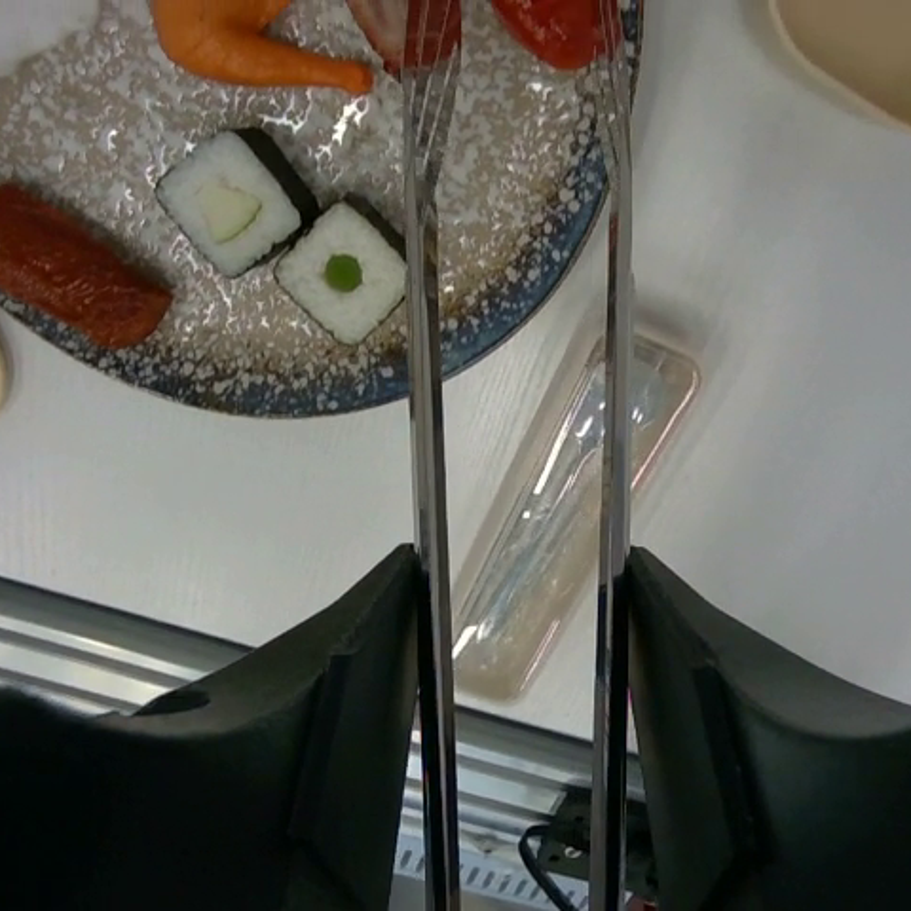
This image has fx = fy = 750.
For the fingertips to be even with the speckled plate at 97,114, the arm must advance 7.3in.
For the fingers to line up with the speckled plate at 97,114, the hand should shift 6.0in to the left.
